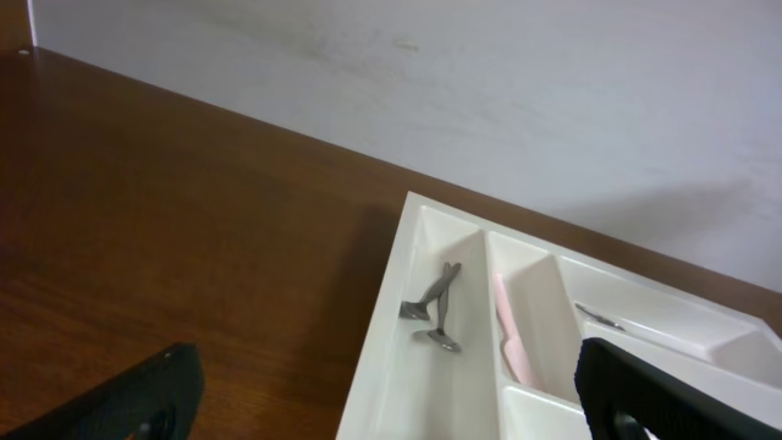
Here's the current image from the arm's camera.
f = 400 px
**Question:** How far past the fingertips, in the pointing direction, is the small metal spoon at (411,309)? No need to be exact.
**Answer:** 0.21 m

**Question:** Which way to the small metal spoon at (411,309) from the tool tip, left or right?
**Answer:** Right

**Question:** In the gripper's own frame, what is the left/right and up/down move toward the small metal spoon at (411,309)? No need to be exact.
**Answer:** 0.02 m right, 0.16 m down

